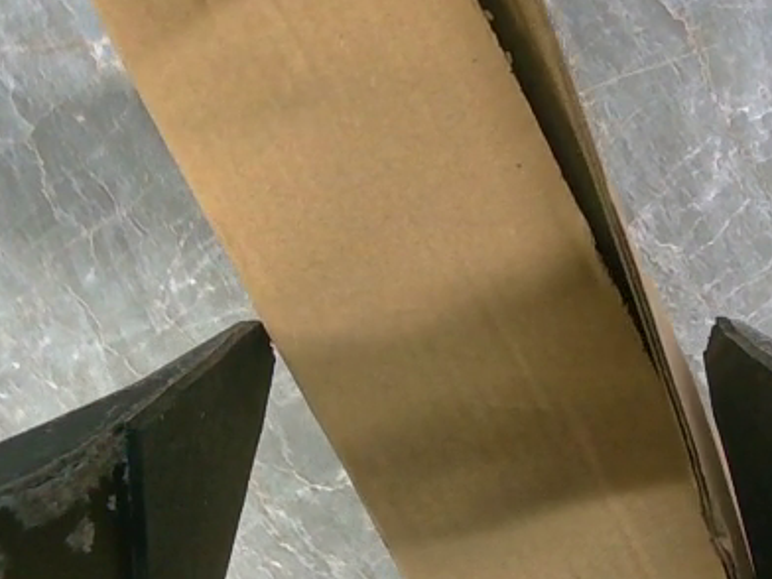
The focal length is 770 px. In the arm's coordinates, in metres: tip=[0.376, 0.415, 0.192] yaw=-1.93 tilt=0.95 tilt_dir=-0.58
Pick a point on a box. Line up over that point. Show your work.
Box: at (323, 16)
Where the gripper would land: (485, 339)
Gap right in the image: about -0.032 m
Gap up in the image: about 0.055 m
Image right, in the arm's axes = (cos(yaw), sin(yaw)) = (cos(-1.93), sin(-1.93)) = (-0.352, -0.936)
Image up, in the arm's axes = (-sin(yaw), cos(yaw)) = (0.936, -0.352)
Move = gap right * image right + gap up * image up = -0.032 * (-0.352, -0.936) + 0.055 * (0.936, -0.352) = (0.063, 0.011) m
Target = tip + move = (0.376, 0.415) + (0.063, 0.011) = (0.439, 0.426) m
Distance to move = sqrt(0.063^2 + 0.011^2) = 0.064 m
Lined up before the move (within 0.02 m)? 0.064 >= 0.02, so no
